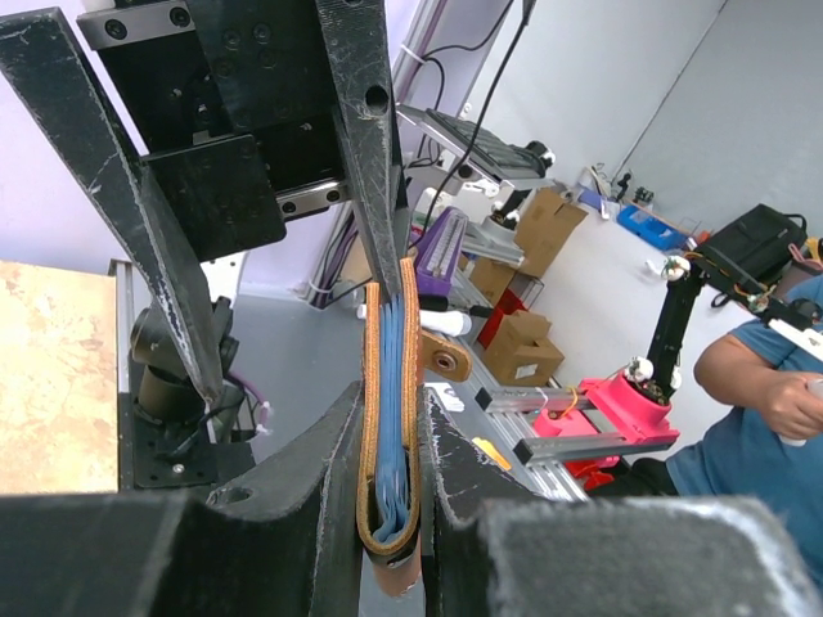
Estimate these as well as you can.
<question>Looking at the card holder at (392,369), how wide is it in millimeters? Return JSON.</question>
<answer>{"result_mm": 13}</answer>
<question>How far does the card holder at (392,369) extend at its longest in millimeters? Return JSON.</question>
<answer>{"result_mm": 70}</answer>
